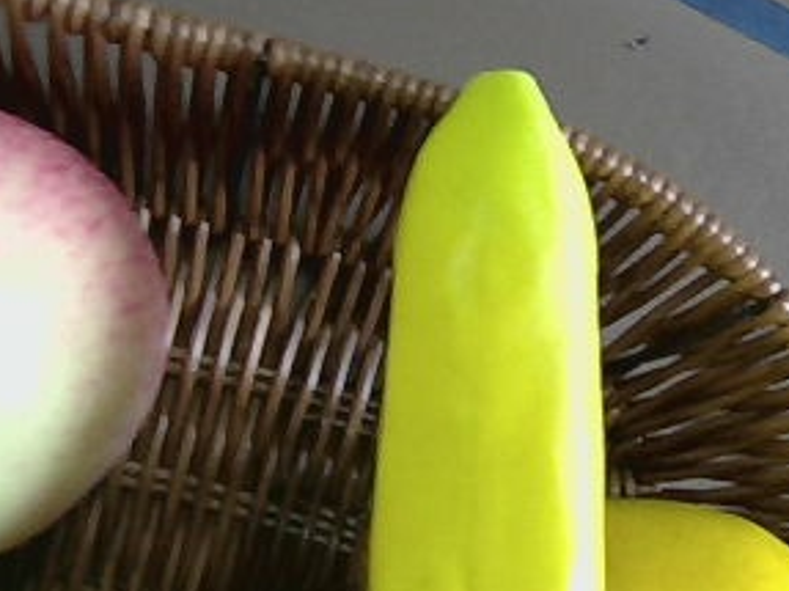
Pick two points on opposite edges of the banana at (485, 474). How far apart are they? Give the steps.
Real span ≈ 3.4 cm
Opposite edges: (378, 477), (604, 471)
Span in the image = √((604 - 378)² + (477 - 471)²) = 226 px
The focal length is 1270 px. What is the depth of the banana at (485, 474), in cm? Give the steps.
Distance from the camera = focal length · real span / span in the image = 1270 · 3.4 / 226 = 19.1 cm
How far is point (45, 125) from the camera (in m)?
0.246
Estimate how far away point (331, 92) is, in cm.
23.1
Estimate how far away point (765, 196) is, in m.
0.288
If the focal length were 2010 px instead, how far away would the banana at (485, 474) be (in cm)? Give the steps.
Distance from the camera = focal length · real span / span in the image = 2010 · 3.4 / 226 = 30.2 cm
